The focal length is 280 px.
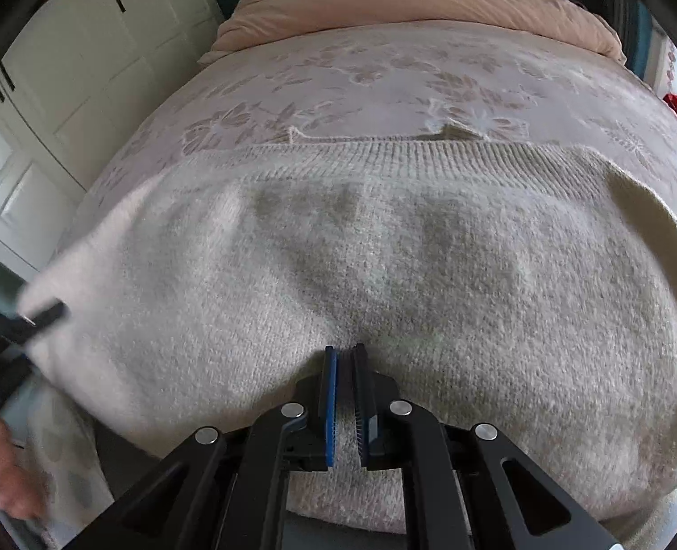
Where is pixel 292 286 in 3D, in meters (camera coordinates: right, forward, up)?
(-0.022, 0.130, -0.005)

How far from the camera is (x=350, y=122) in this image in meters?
0.230

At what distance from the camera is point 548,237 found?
107 millimetres

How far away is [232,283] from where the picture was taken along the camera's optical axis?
13.7 cm

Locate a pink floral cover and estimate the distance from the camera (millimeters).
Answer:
(385,78), 278 millimeters

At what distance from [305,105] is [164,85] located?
151.3 cm

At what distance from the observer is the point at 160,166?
28.6 centimetres

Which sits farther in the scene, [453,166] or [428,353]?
[453,166]

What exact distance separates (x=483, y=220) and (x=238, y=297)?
0.408 ft

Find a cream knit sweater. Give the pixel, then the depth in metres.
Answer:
(385, 255), 0.125 metres

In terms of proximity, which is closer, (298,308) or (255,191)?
(298,308)

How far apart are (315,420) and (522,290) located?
97 millimetres

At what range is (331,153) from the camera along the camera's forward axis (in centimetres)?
17.8

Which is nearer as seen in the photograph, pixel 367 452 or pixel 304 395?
pixel 367 452

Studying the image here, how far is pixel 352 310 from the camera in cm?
11.8

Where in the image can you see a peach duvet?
(429, 6)

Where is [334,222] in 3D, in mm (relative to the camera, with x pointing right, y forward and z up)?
(-2, 138, 26)

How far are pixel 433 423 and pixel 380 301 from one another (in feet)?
0.195

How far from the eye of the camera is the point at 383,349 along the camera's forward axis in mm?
107

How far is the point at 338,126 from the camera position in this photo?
23.0 centimetres
